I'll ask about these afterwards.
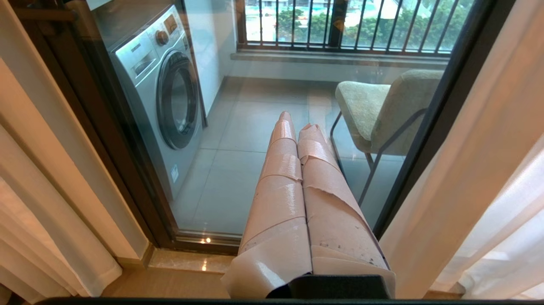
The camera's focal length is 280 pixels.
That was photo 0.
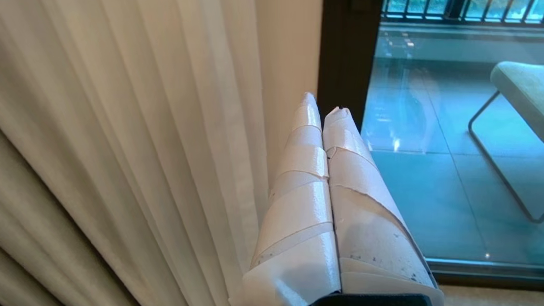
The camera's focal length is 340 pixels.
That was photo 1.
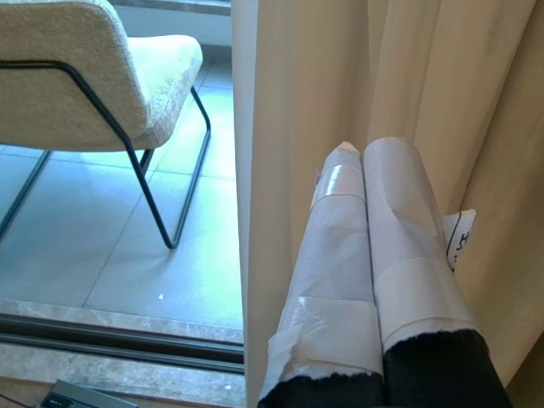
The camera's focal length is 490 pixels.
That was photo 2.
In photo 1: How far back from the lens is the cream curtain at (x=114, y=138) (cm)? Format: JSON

{"answer_cm": 50.6}

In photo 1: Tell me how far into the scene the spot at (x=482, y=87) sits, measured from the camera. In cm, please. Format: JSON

{"answer_cm": 76.2}

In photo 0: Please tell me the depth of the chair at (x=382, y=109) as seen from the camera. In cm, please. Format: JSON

{"answer_cm": 76.4}

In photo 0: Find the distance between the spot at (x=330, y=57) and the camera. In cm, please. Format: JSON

{"answer_cm": 67.7}

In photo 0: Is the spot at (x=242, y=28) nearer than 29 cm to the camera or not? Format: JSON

{"answer": false}

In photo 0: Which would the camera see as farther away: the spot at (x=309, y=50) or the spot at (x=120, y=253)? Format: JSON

{"answer": "spot at (x=120, y=253)"}

